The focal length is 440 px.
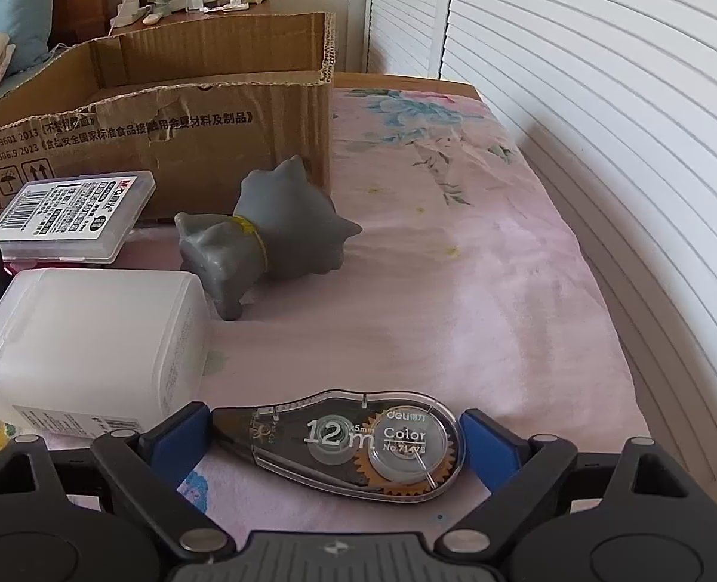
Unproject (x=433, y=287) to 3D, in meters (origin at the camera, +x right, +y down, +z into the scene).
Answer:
(0.035, -0.002, 0.204)

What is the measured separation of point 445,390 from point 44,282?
0.530 ft

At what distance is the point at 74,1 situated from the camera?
90.4 cm

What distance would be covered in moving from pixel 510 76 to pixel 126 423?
1.886ft

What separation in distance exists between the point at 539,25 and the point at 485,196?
329 millimetres

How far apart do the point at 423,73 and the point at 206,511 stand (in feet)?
3.18

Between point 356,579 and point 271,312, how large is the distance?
0.15 meters

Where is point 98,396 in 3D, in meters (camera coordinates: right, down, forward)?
(-0.076, 0.031, 0.113)

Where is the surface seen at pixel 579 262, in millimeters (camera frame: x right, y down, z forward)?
(121, -16, 222)

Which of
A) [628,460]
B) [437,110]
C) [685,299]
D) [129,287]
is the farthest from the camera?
[437,110]

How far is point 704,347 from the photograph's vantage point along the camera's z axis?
26.8cm

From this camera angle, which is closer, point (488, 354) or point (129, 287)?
point (129, 287)

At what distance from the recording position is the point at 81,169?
0.650 ft

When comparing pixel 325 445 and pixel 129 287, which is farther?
pixel 129 287

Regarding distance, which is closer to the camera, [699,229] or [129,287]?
[129,287]

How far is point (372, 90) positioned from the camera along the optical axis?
385 millimetres

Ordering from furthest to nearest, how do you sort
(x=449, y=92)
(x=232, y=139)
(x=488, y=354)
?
(x=449, y=92), (x=232, y=139), (x=488, y=354)

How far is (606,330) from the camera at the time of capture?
7.58 inches

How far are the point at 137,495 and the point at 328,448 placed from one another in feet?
0.22

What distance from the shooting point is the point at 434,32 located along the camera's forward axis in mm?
709

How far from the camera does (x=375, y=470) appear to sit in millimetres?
120

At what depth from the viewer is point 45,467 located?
0.07 m

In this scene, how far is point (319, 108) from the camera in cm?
19.3
